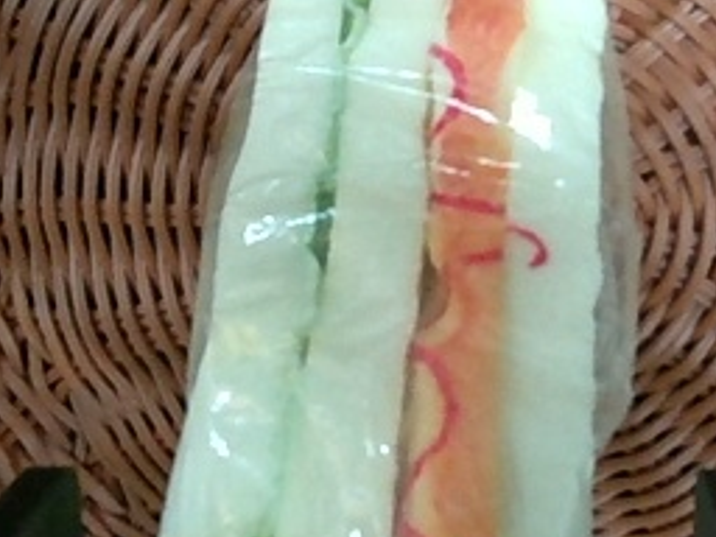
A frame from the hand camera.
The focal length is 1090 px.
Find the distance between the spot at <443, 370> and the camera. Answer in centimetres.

About 13.1 centimetres

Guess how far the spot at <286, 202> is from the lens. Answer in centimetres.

About 14.2 centimetres

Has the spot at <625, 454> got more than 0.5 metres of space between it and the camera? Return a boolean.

False

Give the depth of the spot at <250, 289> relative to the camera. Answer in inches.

About 5.4 inches

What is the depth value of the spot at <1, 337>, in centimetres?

About 24.1 centimetres

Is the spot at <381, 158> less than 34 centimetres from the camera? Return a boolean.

True

